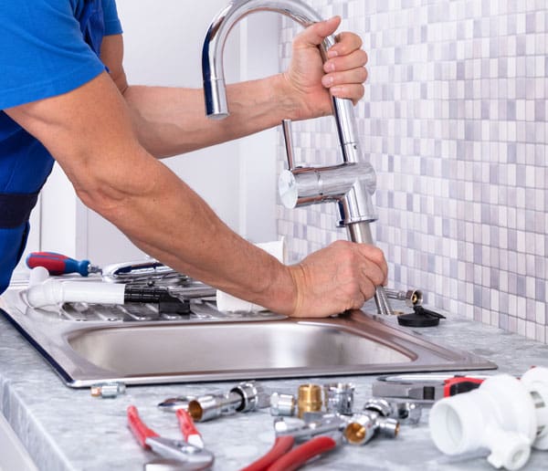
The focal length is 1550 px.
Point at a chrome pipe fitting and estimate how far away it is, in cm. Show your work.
Location: (395, 410)
Opposite edges: (364, 404), (420, 414)
Apparent size = √((420 - 364)² + (414 - 404)²) = 57 px
Physical size ≈ 5.2 cm
Distance = focal length · physical size / apparent size = 1550 · 5.2 / 57 = 141.4 cm
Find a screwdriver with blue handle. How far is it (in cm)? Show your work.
Location: (60, 264)
Opposite edges: (26, 258), (100, 270)
Apparent size = √((100 - 26)² + (270 - 258)²) = 75 px
Physical size ≈ 10.7 cm
Distance = focal length · physical size / apparent size = 1550 · 10.7 / 75 = 221.1 cm
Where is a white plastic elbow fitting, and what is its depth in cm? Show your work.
Location: (68, 291)
Opposite edges: (26, 289), (123, 294)
Apparent size = √((123 - 26)² + (294 - 289)²) = 97 px
Physical size ≈ 12.3 cm
Distance = focal length · physical size / apparent size = 1550 · 12.3 / 97 = 196.5 cm
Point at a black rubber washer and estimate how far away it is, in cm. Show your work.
Location: (417, 320)
Opposite edges: (397, 319), (438, 321)
Apparent size = √((438 - 397)² + (321 - 319)²) = 41 px
Physical size ≈ 4.9 cm
Distance = focal length · physical size / apparent size = 1550 · 4.9 / 41 = 185.2 cm
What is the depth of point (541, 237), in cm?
180.9
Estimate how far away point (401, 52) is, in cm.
211.2
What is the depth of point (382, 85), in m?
2.169
